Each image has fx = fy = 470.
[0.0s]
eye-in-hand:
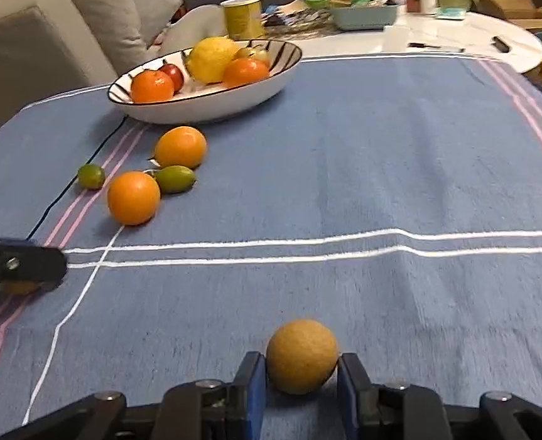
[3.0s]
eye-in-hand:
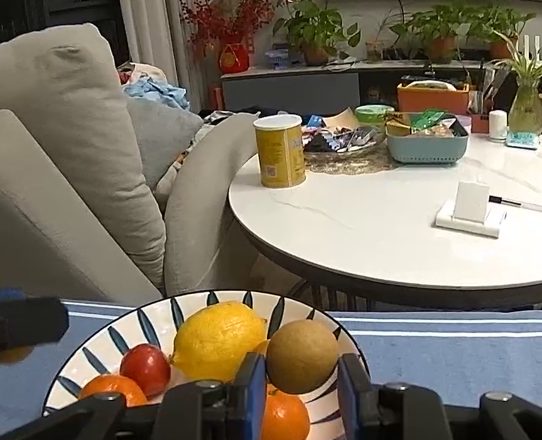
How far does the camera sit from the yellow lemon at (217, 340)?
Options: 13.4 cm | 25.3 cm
25.3 cm
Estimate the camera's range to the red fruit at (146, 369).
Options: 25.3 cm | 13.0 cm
25.3 cm
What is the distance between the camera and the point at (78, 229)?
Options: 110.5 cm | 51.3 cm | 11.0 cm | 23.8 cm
51.3 cm
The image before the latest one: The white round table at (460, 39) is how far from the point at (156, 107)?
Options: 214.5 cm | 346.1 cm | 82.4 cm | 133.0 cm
82.4 cm
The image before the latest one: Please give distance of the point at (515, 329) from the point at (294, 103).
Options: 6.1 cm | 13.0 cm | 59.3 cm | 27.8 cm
27.8 cm
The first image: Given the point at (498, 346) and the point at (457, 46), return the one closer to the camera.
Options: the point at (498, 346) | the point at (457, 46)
the point at (498, 346)
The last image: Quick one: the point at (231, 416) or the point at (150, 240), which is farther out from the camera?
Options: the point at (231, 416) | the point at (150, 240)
the point at (150, 240)
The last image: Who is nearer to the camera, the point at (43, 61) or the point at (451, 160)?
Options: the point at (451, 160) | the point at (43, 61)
the point at (43, 61)
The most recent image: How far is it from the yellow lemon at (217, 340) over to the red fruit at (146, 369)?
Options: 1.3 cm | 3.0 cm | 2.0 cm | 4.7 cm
4.7 cm
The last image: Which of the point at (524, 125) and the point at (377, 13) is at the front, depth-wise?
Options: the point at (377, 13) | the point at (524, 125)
the point at (524, 125)
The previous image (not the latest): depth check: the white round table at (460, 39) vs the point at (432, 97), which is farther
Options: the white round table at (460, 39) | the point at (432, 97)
the white round table at (460, 39)
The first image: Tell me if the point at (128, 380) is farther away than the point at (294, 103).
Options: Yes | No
No
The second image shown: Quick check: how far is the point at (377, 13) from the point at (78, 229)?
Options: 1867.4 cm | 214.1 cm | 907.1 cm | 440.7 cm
214.1 cm
